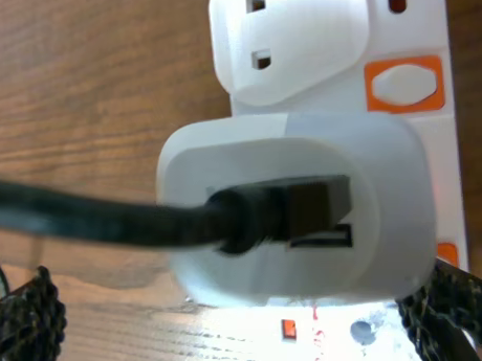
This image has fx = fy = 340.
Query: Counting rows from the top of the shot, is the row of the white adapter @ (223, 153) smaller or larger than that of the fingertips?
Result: smaller
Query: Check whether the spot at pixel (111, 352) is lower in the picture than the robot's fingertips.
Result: yes
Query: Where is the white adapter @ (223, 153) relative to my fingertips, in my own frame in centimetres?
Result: 0.2 cm right, 4.1 cm up, 0.4 cm forward
